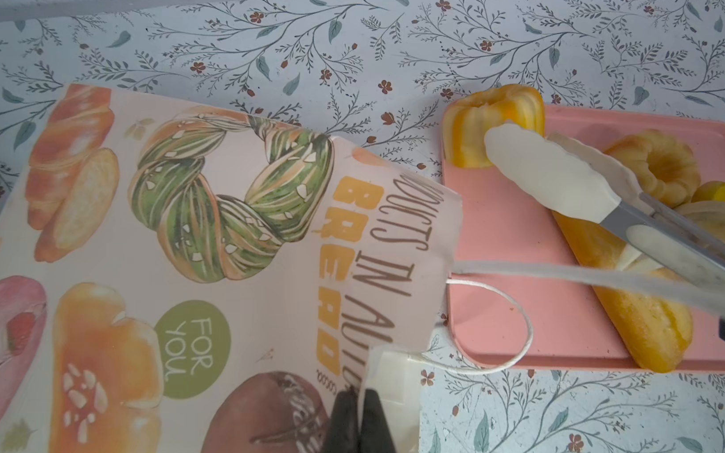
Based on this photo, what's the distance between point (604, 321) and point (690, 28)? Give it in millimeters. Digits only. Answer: 426
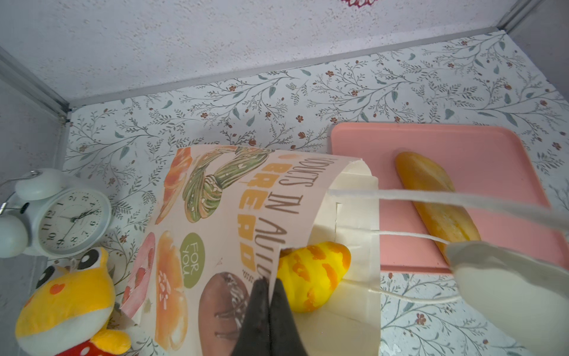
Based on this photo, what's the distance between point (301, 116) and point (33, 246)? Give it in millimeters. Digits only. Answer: 474
